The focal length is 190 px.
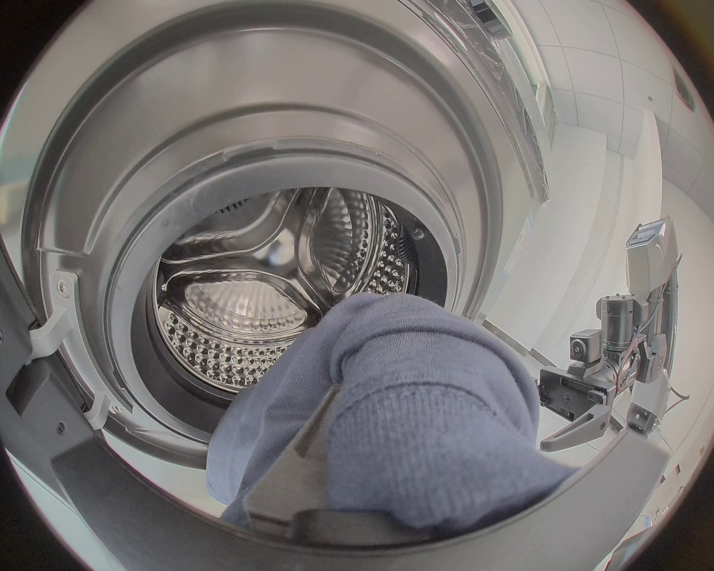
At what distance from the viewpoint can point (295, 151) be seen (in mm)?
68

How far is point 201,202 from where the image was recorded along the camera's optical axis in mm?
60

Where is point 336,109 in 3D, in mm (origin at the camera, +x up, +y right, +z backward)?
(82, -9, -70)

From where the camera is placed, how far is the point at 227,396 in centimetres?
19.6

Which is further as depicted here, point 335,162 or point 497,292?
point 497,292

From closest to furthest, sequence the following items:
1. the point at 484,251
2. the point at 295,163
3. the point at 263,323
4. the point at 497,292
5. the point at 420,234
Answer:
the point at 295,163, the point at 420,234, the point at 484,251, the point at 497,292, the point at 263,323

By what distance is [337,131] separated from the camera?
0.242 ft

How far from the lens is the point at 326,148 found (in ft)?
0.24

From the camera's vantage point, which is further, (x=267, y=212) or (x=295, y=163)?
(x=267, y=212)

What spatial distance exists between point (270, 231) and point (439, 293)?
1.009 feet

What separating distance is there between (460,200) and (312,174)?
4.89 inches

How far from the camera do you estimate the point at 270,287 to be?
400 mm

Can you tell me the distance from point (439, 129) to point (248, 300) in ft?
1.44

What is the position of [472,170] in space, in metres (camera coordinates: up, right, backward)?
(0.092, 0.092, -0.125)

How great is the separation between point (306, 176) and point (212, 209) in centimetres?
4.2

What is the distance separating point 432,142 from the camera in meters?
0.10

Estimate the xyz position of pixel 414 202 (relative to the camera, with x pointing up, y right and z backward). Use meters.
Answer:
(0.051, 0.036, -0.110)

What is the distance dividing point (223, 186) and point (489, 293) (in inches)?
12.36

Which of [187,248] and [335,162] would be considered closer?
[335,162]

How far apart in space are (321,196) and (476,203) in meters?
0.29

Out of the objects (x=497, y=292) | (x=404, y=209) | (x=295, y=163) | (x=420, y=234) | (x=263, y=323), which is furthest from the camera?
(x=263, y=323)

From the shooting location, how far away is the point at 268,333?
1.441ft

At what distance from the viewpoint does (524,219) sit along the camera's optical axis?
0.20 m
